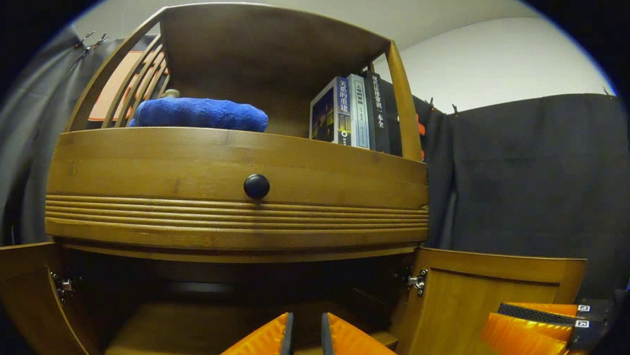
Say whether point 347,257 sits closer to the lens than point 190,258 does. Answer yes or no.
no

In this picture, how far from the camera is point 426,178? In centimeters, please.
Depth: 32.7 centimeters.

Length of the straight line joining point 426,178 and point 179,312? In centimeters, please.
About 55.9 centimeters, straight-line.

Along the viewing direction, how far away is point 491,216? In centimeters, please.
Looks like 73.6 centimeters.

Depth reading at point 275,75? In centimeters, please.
About 60.9 centimeters.

